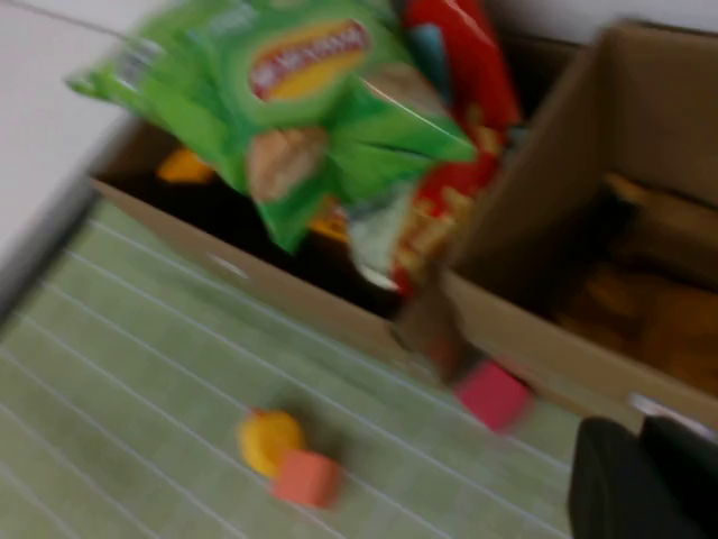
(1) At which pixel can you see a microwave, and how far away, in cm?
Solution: I can't see the microwave here.
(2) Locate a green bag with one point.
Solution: (304, 91)
